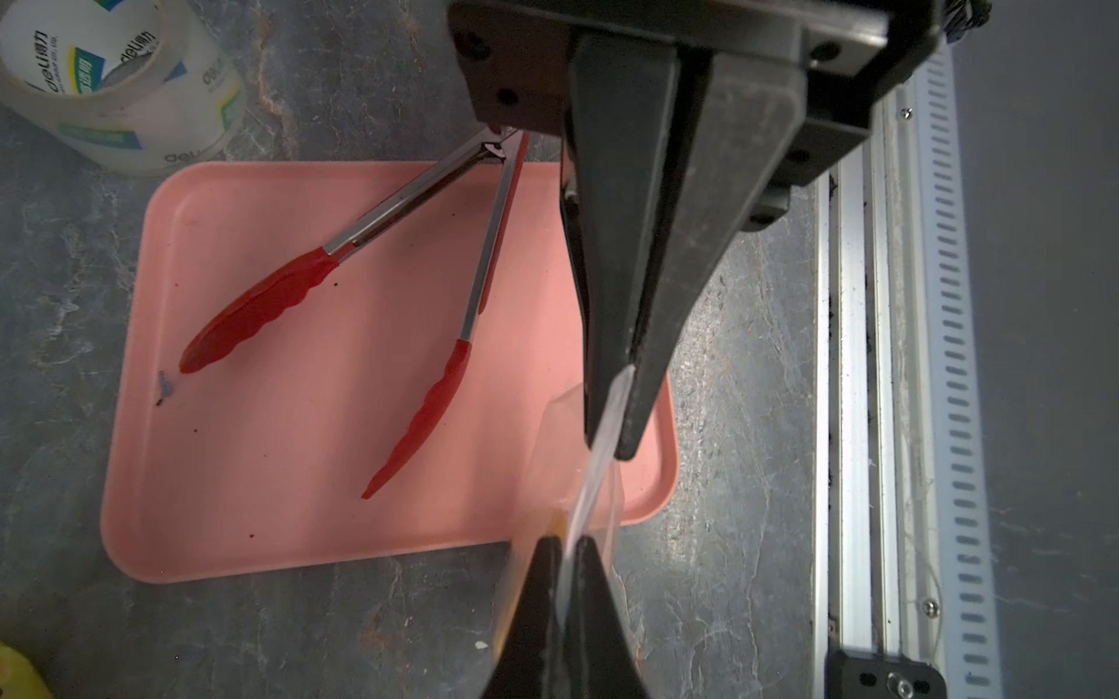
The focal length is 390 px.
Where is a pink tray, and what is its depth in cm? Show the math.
Location: (242, 462)
Edges: (340, 163), (341, 560)
Size in the image = √((341 - 340)² + (560 - 163)²) = 397 px
Real size ≈ 22.3 cm
Depth = focal length · real size / size in the image = 390 · 22.3 / 397 = 21.9 cm
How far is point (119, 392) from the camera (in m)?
0.208
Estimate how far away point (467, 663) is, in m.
0.214
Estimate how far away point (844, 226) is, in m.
0.305
